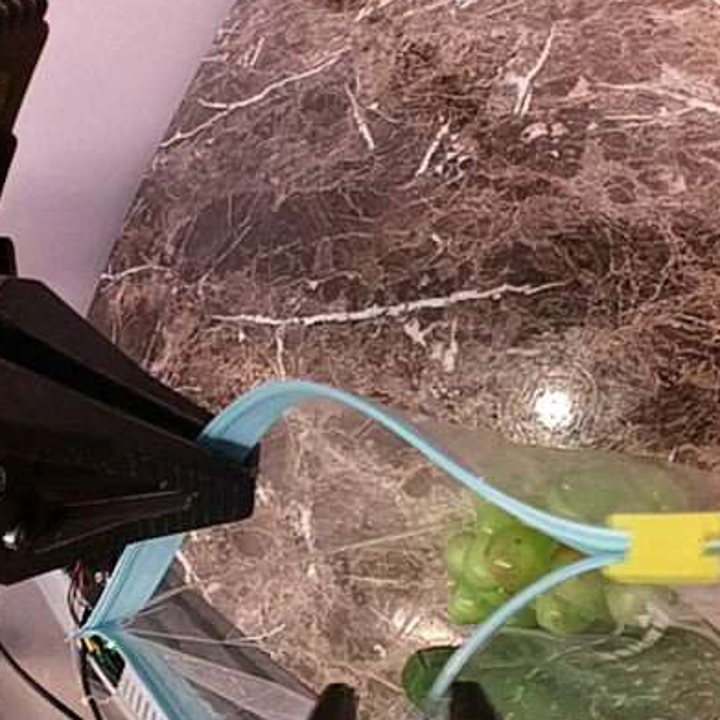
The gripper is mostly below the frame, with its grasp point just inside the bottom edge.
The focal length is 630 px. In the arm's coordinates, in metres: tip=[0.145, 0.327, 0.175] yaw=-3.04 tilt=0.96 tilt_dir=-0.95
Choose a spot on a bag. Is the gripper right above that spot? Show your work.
Bag: at (394, 534)
Spot straight below the gripper: (653, 640)
Error right in the picture ≈ -0.126 m
Error up in the picture ≈ 0.055 m
Picture right, in the arm's axes = (cos(yaw), sin(yaw)) = (cos(-3.04), sin(-3.04)) = (-0.995, -0.101)
Picture up, in the arm's axes = (-sin(yaw), cos(yaw)) = (0.101, -0.995)
Move = error right × picture right + error up × picture up = -0.126 × (-0.995, -0.101) + 0.055 × (0.101, -0.995) = (0.131, -0.042) m
Target = tip + move = (0.145, 0.327) + (0.131, -0.042) = (0.276, 0.285) m
Distance to move = √(0.131² + (-0.042)²) = 0.138 m
Lined up (within 0.02 m)? 0.138 ≥ 0.02, so no
